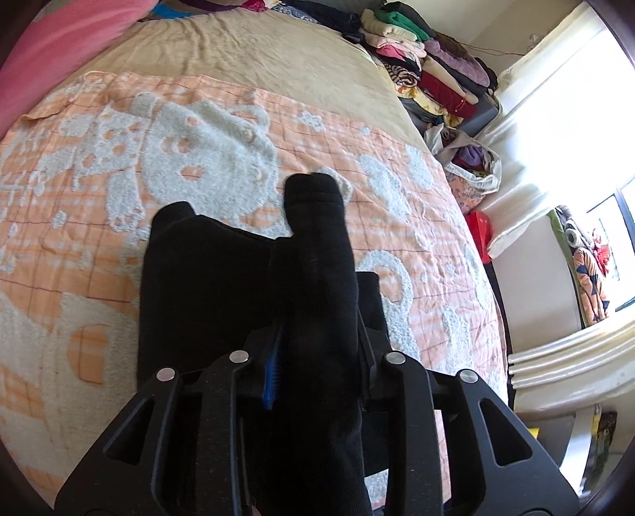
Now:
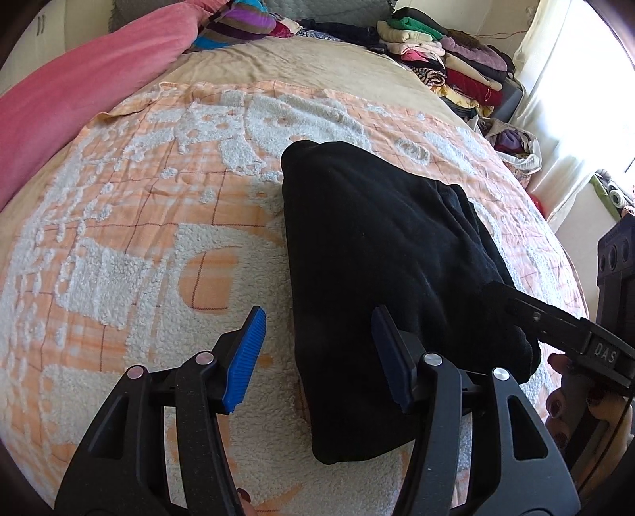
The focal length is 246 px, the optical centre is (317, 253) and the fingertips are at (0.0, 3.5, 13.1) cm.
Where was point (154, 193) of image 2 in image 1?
[44, 248]
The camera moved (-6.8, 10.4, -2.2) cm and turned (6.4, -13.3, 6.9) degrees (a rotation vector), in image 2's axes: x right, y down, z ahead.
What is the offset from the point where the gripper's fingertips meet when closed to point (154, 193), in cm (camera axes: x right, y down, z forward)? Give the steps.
Same point in image 1: (44, 248)
Lens distortion: too large to triangulate
Depth ≈ 20.6 cm
Right of the camera ≈ -16.8 cm
Down from the camera ≈ -6.2 cm
Offset = (right, down, depth) - fingertips = (-16.8, -6.2, 20.6) - (0.0, 3.5, 13.1) = (-16.8, -9.7, 7.5) cm
Between the fingers? no
